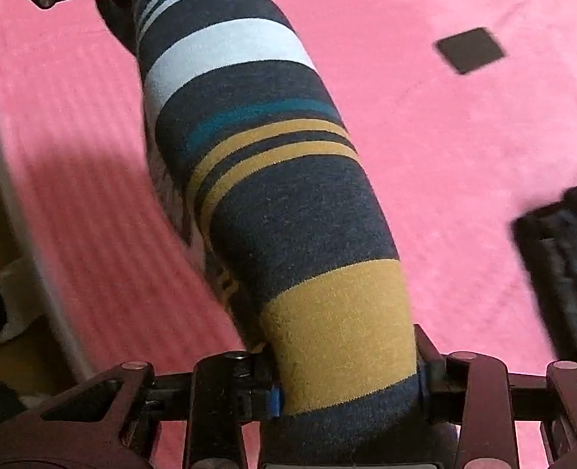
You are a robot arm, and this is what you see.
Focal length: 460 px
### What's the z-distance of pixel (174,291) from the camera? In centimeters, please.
47.9

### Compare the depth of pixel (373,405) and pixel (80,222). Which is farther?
pixel (80,222)

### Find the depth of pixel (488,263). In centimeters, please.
62.0

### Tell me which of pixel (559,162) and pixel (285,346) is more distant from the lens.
pixel (559,162)

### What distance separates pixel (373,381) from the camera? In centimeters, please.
9.7

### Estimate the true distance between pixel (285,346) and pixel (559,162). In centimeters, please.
83.9

